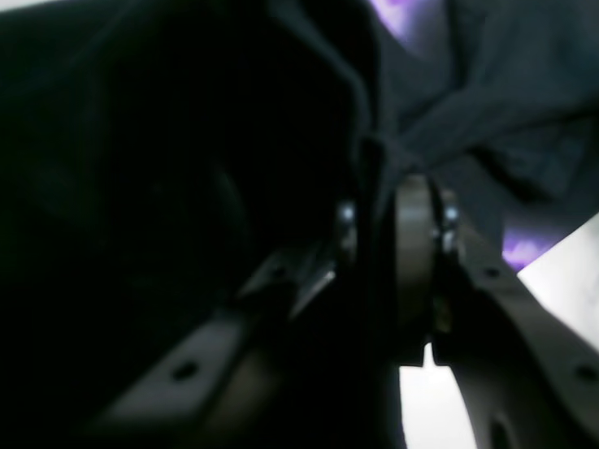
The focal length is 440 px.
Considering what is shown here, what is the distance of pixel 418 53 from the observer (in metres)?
0.23

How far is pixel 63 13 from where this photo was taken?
0.17 meters

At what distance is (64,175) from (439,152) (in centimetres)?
15.7

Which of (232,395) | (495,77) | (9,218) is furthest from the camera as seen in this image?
(495,77)

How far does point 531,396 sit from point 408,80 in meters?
0.19

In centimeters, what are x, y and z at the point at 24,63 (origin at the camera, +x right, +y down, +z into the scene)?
(-9.2, -5.6, 17.1)

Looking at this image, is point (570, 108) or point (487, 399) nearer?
point (487, 399)

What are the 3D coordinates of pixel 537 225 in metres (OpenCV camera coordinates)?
(0.138, 0.001, 0.236)

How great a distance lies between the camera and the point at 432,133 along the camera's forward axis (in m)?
0.21

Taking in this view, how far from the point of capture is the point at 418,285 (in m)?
0.09

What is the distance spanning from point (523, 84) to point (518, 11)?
0.154 feet

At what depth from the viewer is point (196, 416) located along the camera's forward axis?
5.9cm

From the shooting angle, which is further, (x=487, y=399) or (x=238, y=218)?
(x=238, y=218)

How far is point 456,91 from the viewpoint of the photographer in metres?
0.23

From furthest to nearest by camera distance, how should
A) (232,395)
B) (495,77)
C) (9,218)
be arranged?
(495,77)
(9,218)
(232,395)

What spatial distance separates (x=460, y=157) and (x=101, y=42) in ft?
0.55

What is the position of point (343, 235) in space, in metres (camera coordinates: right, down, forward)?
(0.010, 0.002, 0.096)

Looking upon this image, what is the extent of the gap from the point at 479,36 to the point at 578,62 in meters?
0.08

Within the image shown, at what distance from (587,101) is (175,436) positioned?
29.5 cm

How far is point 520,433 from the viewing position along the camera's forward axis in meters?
0.07

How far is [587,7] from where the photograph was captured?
0.26 m

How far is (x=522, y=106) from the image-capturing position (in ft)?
0.76

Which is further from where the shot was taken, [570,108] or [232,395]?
[570,108]
